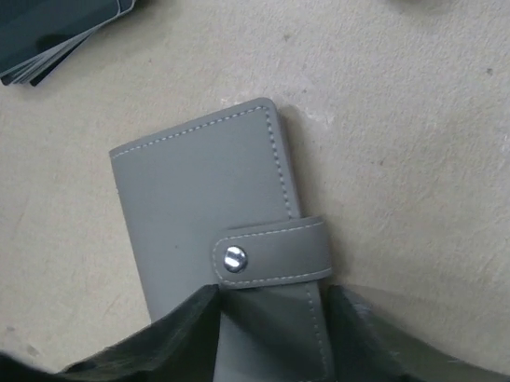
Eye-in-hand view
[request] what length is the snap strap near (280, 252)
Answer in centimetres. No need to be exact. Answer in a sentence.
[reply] Measured end to end, the snap strap near (280, 252) is approximately 4 centimetres.
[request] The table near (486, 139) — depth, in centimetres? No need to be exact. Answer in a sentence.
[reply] The estimated depth of the table near (486, 139) from the camera is 13 centimetres.
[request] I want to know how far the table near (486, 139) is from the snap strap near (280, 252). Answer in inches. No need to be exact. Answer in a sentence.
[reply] The straight-line distance between the table near (486, 139) and the snap strap near (280, 252) is 3 inches.
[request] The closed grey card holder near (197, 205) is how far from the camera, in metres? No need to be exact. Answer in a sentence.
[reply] Measured from the camera, the closed grey card holder near (197, 205) is 0.15 metres away.
